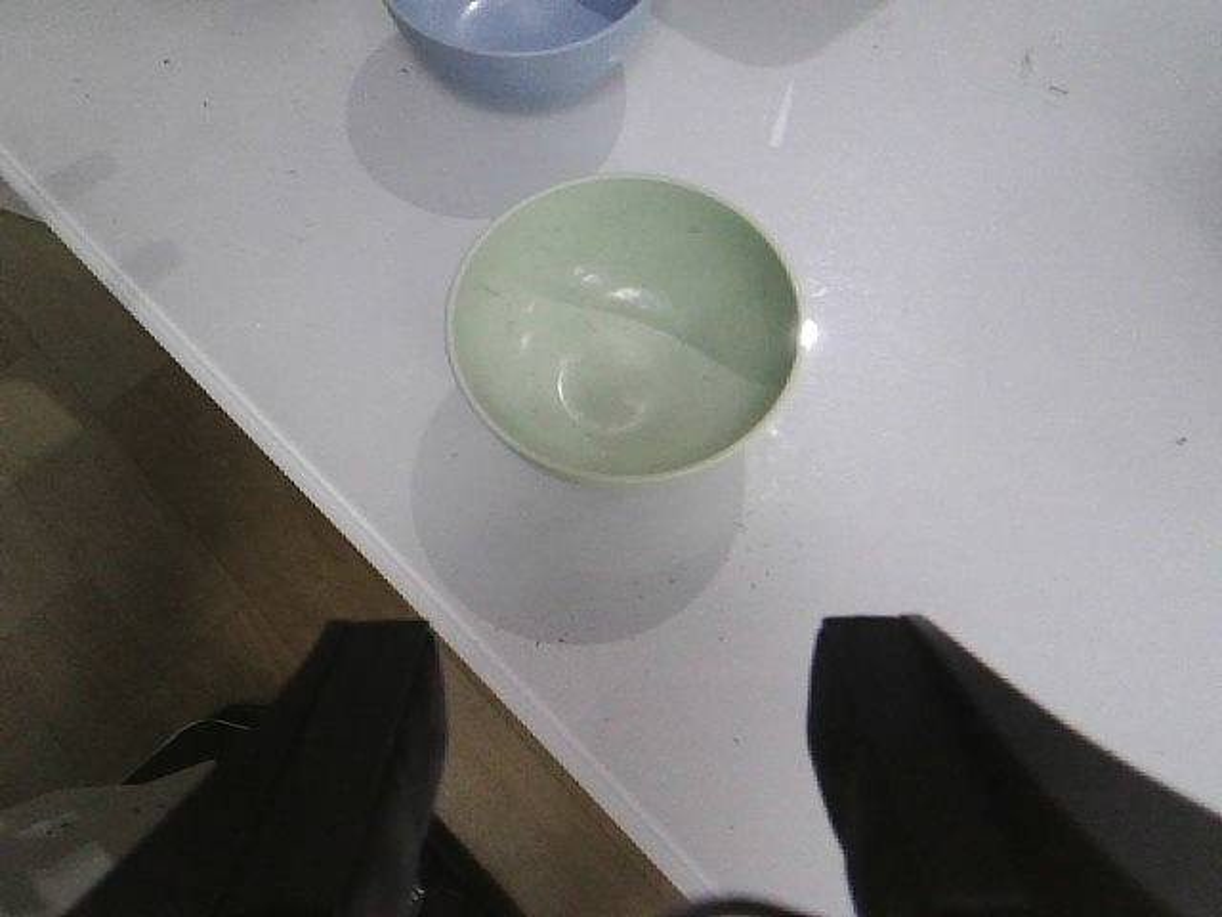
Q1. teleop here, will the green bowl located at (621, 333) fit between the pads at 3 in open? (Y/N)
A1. N

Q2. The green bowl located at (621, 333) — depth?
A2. 15.6 in

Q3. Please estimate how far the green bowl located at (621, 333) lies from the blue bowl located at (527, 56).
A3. 5.0 in

